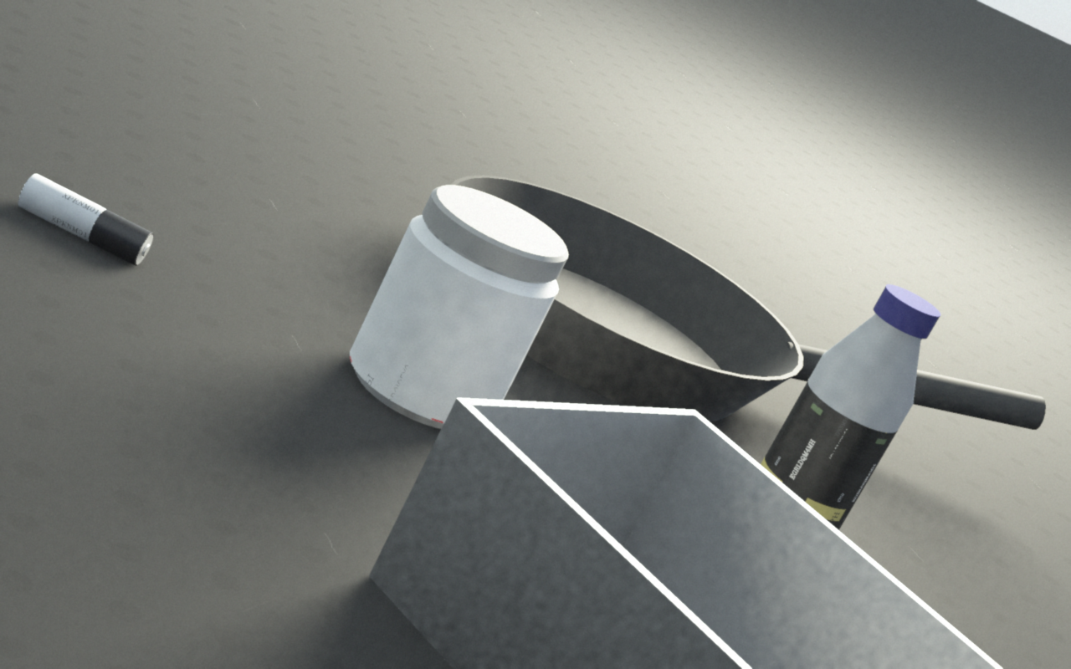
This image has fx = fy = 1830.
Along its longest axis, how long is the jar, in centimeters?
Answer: 11.8 cm end to end.
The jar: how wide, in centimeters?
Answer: roughly 7.7 cm
